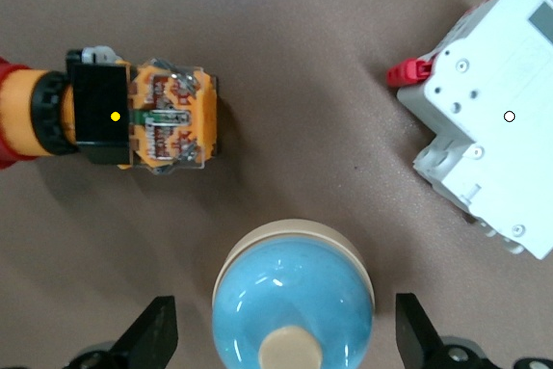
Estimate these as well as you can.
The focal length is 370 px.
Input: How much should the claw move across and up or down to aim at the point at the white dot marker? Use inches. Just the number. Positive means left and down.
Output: -2.8, -3.2
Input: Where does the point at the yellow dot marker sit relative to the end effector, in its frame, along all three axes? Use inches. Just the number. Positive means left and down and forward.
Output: +2.0, -3.2, -1.5
